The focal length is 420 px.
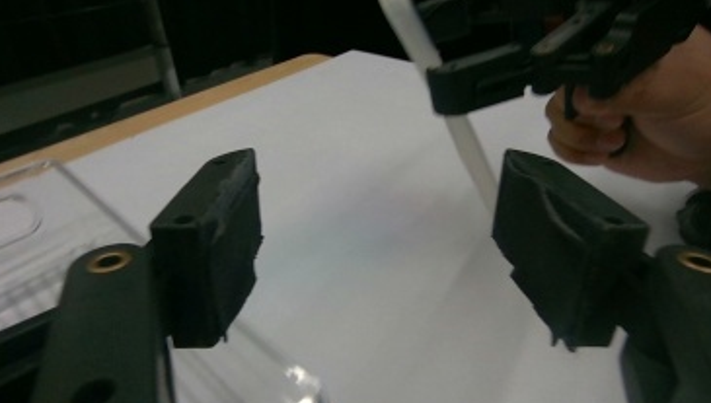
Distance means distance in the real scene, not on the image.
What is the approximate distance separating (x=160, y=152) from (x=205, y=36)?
219.8 centimetres

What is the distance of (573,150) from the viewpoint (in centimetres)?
25.3

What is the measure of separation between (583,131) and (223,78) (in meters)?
2.471

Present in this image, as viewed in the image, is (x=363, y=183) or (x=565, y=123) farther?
(x=363, y=183)

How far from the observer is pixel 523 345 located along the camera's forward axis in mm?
243

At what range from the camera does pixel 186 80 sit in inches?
92.95

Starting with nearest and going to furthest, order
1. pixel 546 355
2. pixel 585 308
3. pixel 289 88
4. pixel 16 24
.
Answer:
pixel 585 308 → pixel 546 355 → pixel 289 88 → pixel 16 24

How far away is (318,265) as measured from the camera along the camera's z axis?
11.63 inches

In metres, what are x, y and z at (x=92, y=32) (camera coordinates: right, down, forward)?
(-1.045, -0.673, 1.647)

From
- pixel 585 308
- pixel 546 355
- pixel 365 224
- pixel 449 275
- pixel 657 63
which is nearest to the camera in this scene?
pixel 585 308

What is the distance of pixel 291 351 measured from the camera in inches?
9.39

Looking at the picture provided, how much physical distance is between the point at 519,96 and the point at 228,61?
260.0cm

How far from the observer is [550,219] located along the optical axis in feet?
0.272

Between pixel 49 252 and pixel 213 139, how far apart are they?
0.197m

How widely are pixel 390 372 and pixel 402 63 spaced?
545mm

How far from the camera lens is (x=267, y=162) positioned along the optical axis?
414mm

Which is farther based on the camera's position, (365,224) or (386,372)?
(365,224)

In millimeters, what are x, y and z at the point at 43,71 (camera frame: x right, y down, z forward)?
(-1139, -477, 1514)

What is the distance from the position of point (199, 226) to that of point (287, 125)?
0.422m

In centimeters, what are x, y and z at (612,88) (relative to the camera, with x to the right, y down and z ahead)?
(10.2, -4.5, 16.8)

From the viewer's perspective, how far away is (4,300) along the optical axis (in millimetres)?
262

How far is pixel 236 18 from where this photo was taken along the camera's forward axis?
2443mm

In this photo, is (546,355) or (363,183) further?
(363,183)
